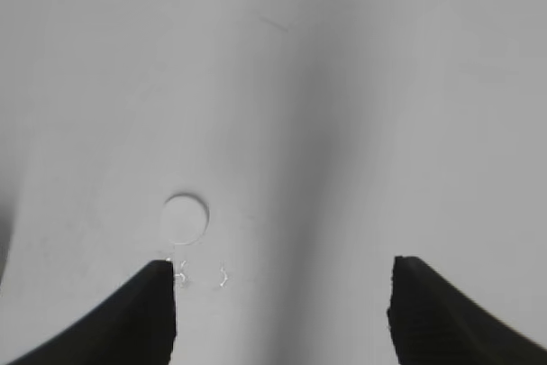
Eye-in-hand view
lateral correction for the cap at (186, 219) = left
the cap at (186, 219) distance along gripper axis (inches) = 9
